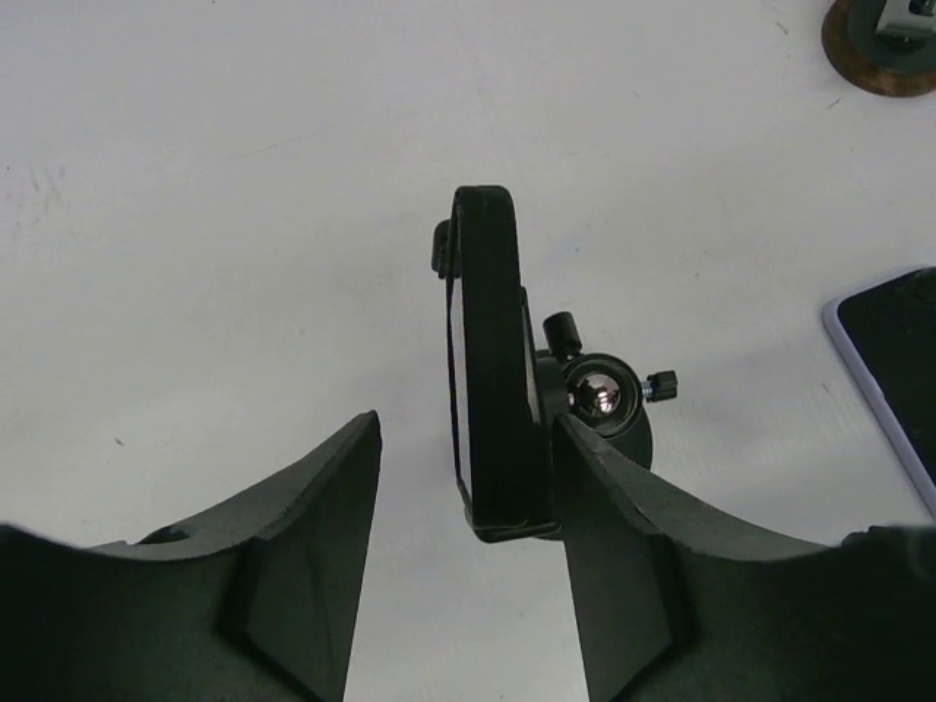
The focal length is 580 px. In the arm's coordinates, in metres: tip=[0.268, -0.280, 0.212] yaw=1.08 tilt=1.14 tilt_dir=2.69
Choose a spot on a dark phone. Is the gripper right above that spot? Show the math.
Dark phone: pixel (895, 367)
Going straight down, the gripper lands at: (464, 426)
Error right in the picture: about 0.239 m
Error up in the picture: about 0.060 m
Picture right, in the arm's axes = (cos(yaw), sin(yaw)) = (cos(1.08), sin(1.08)) = (0.471, 0.882)
Picture up, in the arm's axes = (-sin(yaw), cos(yaw)) = (-0.882, 0.471)
Move = error right * picture right + error up * picture up = 0.239 * (0.471, 0.882) + 0.060 * (-0.882, 0.471) = (0.060, 0.239) m
New position = tip + move = (0.268, -0.280) + (0.060, 0.239) = (0.328, -0.041) m
Distance to move = sqrt(0.060^2 + 0.239^2) = 0.246 m
Lined up (within 0.02 m)? 0.246 >= 0.02, so no
